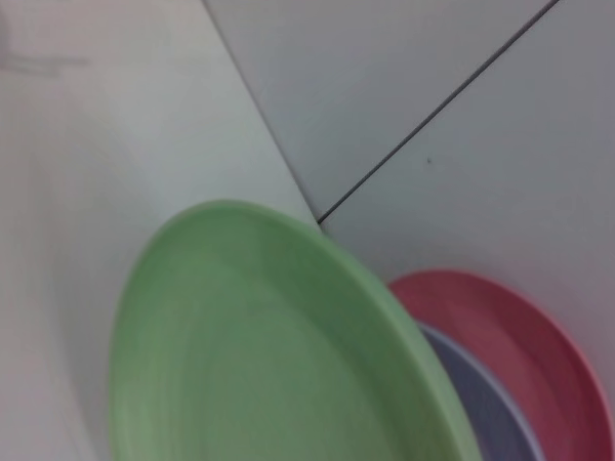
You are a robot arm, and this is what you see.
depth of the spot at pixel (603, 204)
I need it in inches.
Approx. 14.7 inches
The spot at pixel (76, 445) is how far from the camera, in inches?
Approx. 14.9 inches
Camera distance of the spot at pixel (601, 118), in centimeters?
Approx. 36.5 centimeters
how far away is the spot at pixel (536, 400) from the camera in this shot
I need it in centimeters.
Approx. 39.4 centimeters
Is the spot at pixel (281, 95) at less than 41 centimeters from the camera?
No
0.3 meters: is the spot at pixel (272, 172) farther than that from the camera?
Yes
